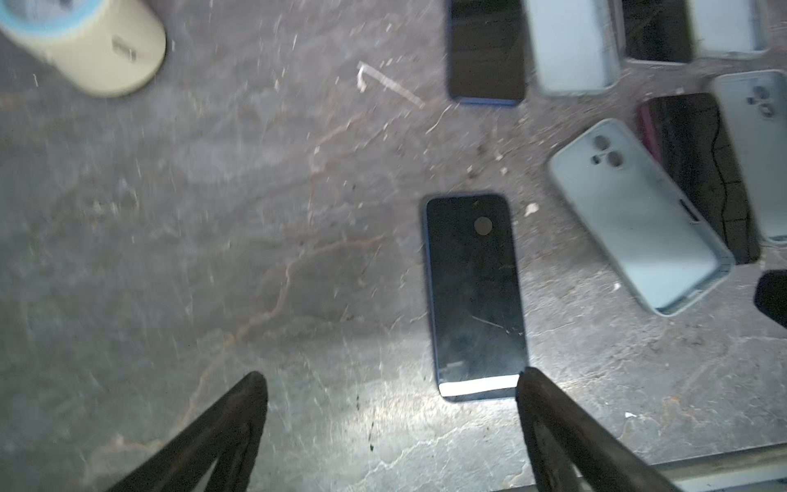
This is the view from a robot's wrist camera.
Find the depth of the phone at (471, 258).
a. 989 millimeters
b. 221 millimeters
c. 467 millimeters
b. 221 millimeters
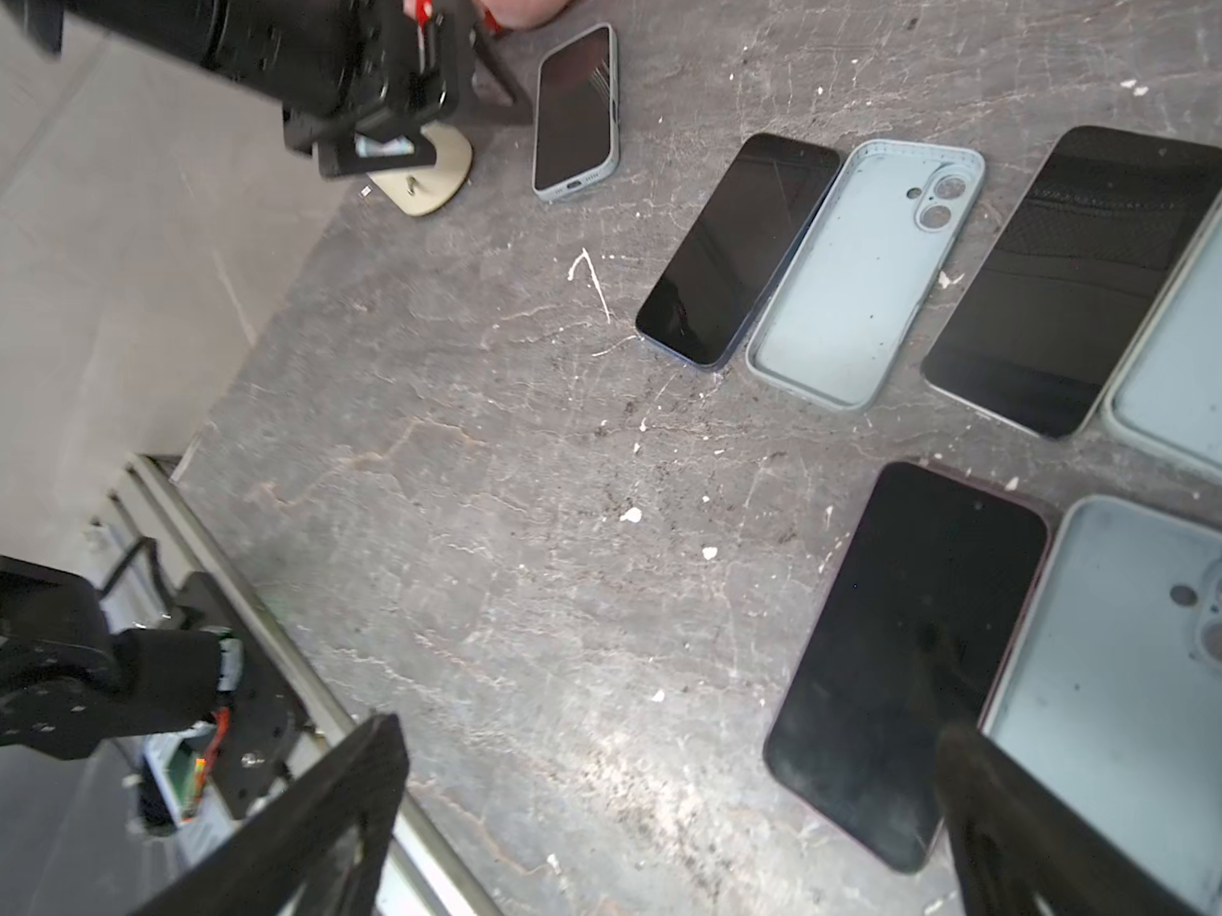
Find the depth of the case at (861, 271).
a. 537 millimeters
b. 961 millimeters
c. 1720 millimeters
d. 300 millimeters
d. 300 millimeters
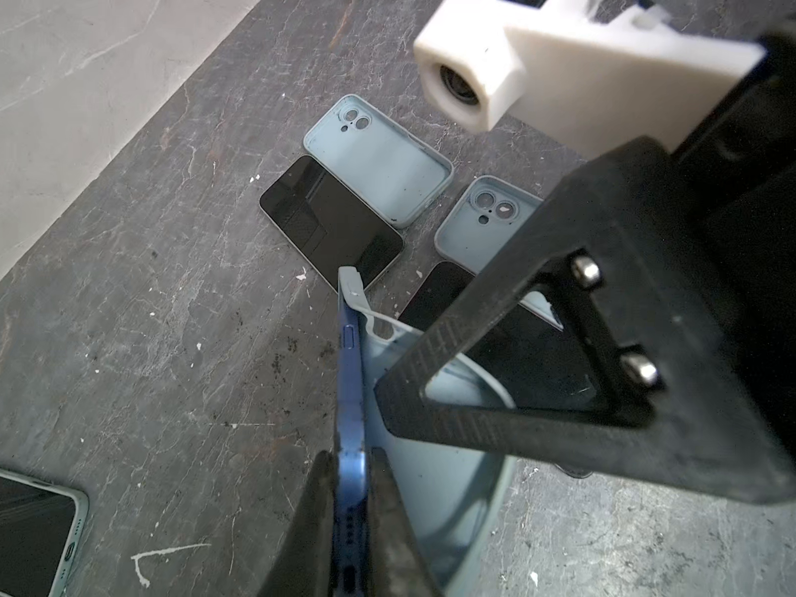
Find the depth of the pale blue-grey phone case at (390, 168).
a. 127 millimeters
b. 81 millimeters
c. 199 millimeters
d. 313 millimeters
d. 313 millimeters
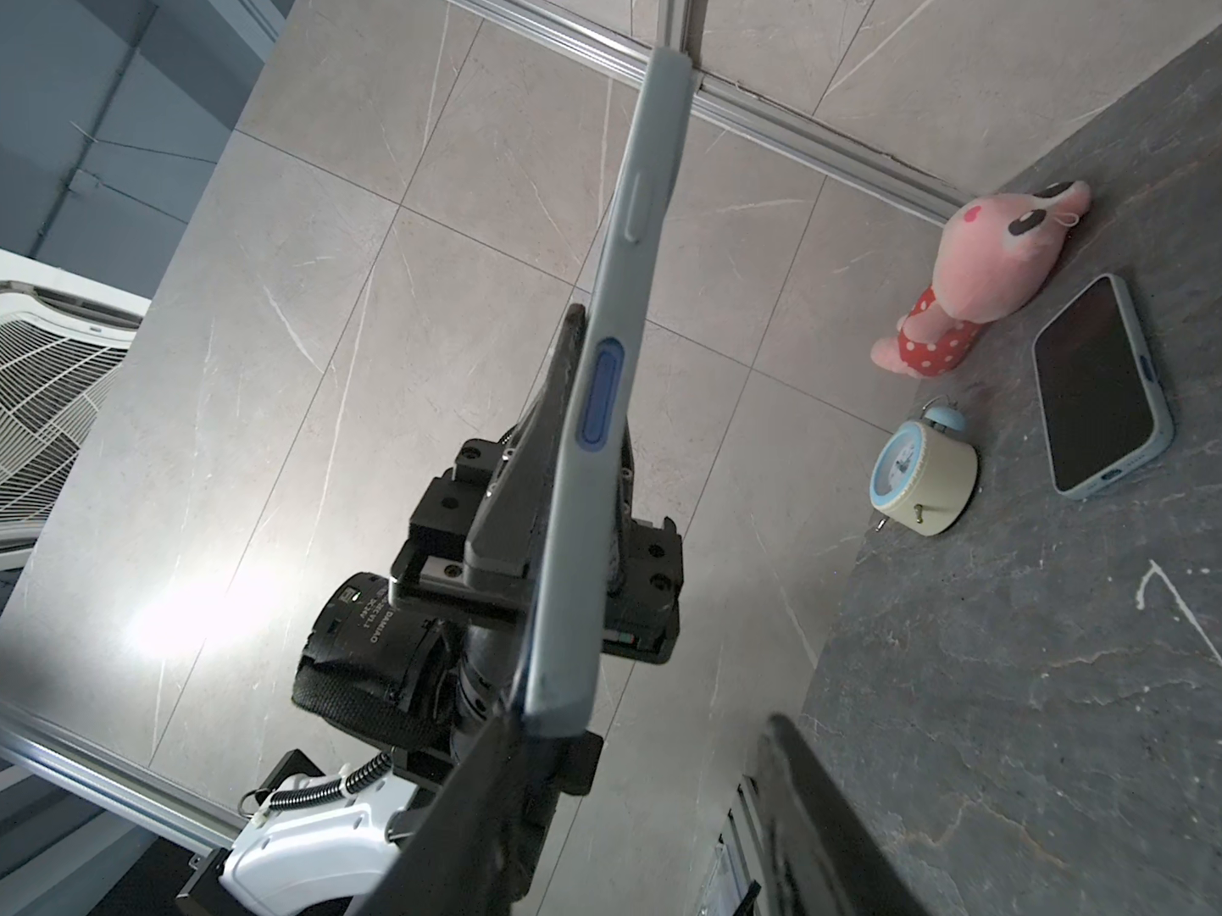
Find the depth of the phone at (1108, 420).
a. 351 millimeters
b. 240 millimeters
a. 351 millimeters
